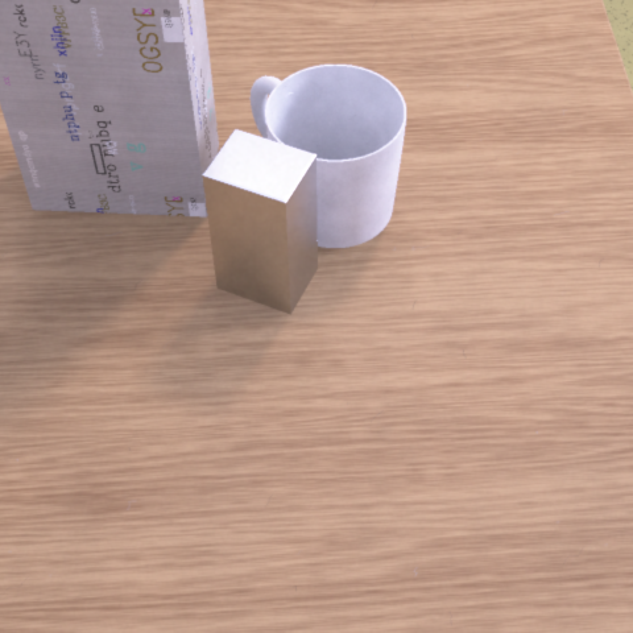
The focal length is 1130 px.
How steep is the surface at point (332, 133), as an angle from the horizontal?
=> 86°
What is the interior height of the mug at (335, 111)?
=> 0.069 m
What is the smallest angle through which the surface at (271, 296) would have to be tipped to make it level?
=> 90°
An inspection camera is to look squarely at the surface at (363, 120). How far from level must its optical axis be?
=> 3°
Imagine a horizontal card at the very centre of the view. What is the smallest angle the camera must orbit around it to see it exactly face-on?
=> 37°
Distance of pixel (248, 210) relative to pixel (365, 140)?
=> 0.130 m
